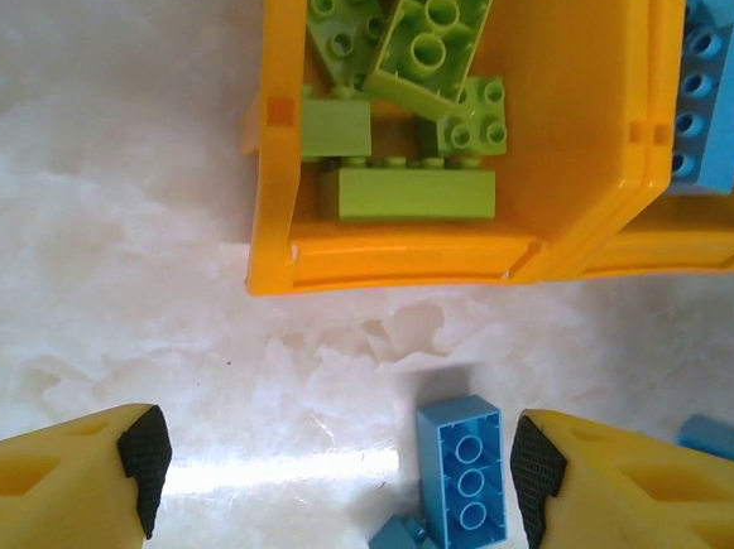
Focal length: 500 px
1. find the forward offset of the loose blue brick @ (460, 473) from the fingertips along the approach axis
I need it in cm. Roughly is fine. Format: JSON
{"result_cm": 8}
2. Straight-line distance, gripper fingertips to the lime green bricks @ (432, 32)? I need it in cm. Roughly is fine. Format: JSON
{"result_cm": 14}
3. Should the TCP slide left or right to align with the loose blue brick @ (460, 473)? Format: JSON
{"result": "right"}
